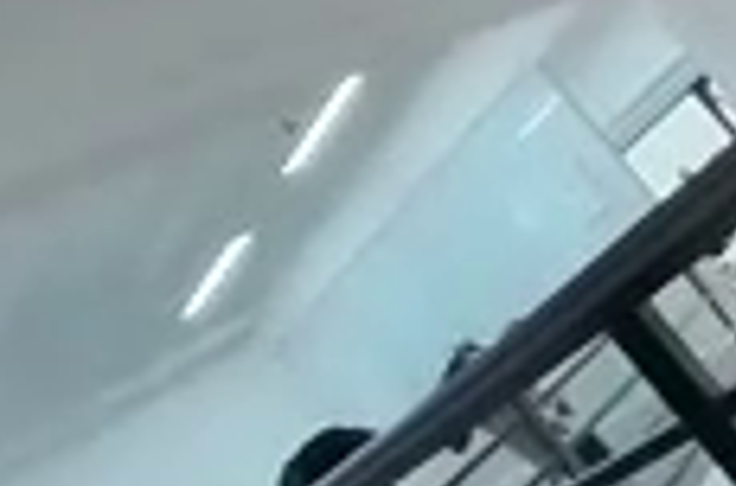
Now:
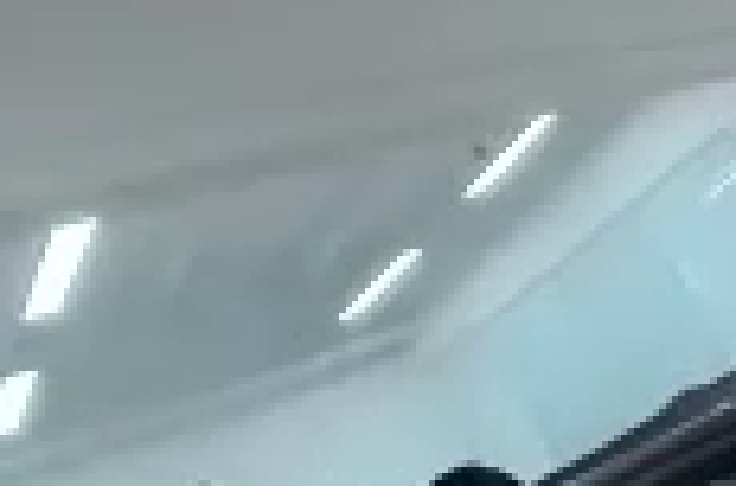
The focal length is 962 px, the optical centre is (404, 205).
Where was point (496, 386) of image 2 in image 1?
[344, 353]
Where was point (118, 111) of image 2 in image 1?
out of view
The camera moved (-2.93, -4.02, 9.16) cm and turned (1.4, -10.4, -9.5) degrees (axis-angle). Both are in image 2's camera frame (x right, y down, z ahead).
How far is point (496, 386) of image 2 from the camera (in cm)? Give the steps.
Match in image 1: (344, 353)
Lens distortion: small
Without the rotation = (344, 353) rotated by (-1.4, 10.4, 9.5) degrees = (493, 380)
Parallax in y = 380 − 386 = -6 px, too small to triangulate
Depth ≈ 738.8 cm
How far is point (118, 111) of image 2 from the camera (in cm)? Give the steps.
Match in image 1: out of view, so can't triangulate
Depth ≈ 328.4 cm
